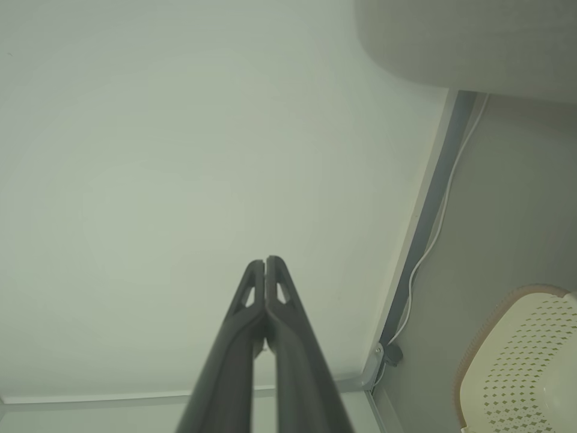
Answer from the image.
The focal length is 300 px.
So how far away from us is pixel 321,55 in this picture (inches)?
23.1 in
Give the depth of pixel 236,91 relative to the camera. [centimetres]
58.1 cm
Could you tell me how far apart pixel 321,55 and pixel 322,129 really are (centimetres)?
13.6 cm
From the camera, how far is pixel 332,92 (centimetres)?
62.0 cm
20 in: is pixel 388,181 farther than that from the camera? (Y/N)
Y
